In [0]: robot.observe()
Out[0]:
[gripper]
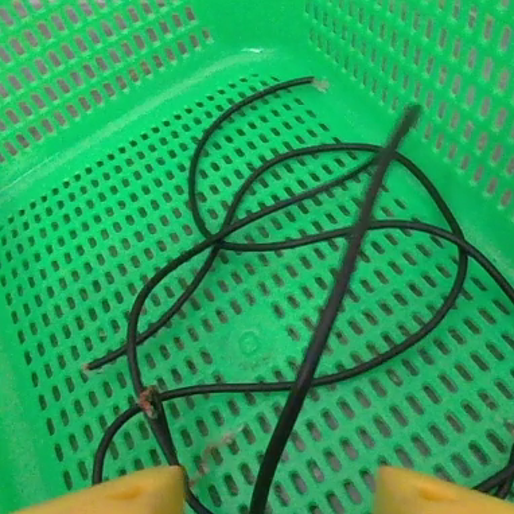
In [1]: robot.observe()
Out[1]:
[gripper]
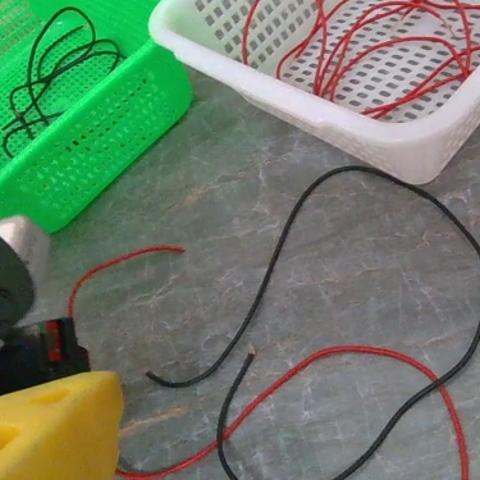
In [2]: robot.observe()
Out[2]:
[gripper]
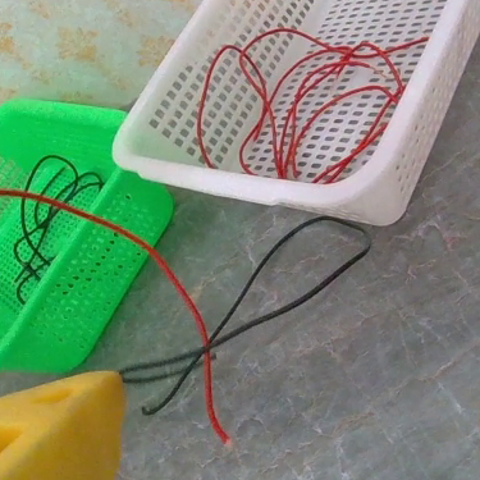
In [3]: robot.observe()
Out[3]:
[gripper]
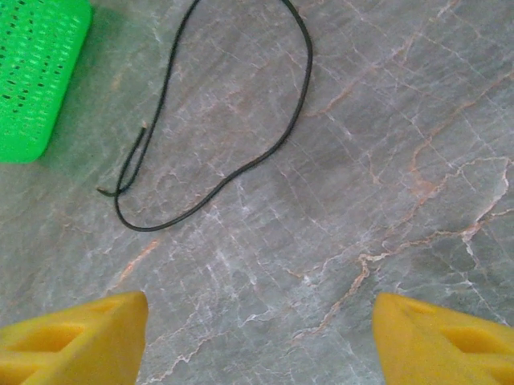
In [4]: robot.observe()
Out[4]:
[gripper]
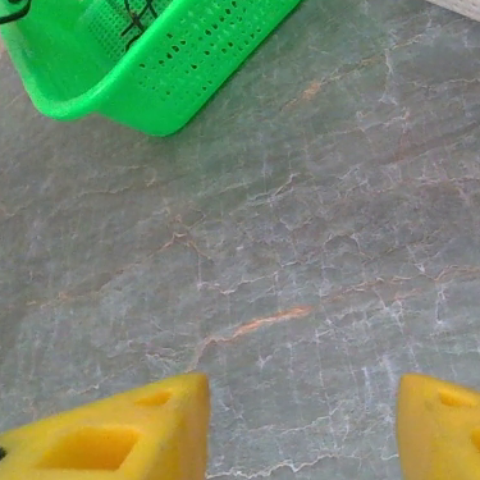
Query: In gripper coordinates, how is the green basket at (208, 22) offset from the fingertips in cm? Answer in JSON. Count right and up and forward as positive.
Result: {"right_cm": -7.0, "up_cm": 3.6, "forward_cm": 31.9}
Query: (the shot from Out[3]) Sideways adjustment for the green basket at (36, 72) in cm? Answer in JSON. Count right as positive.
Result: {"right_cm": -22.0}
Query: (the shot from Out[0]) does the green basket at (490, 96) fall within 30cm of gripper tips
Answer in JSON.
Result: {"answer": true}
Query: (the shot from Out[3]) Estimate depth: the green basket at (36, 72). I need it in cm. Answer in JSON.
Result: {"answer_cm": 30.4}
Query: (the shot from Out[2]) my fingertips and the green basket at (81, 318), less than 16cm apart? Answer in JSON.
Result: {"answer": false}
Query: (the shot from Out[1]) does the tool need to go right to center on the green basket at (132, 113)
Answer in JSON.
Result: {"answer": false}
